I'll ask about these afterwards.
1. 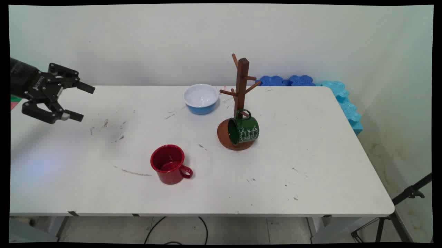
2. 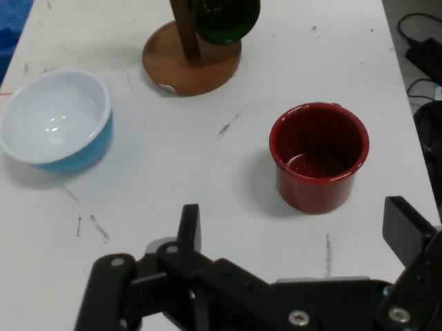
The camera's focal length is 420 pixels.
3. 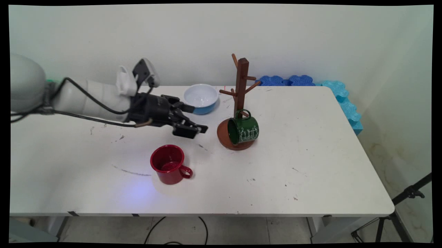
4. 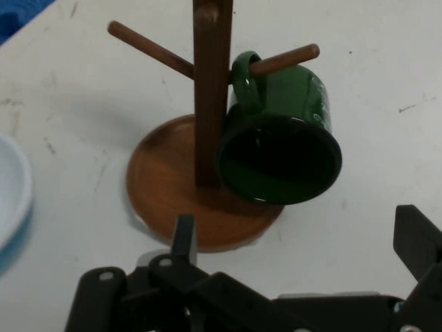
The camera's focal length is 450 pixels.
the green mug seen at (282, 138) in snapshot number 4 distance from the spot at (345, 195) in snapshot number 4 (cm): 10
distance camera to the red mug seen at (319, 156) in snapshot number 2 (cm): 49
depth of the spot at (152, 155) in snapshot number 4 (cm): 42
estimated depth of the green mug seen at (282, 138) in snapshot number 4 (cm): 37
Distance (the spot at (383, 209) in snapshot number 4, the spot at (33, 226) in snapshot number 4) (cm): 31
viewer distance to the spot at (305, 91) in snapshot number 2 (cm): 57
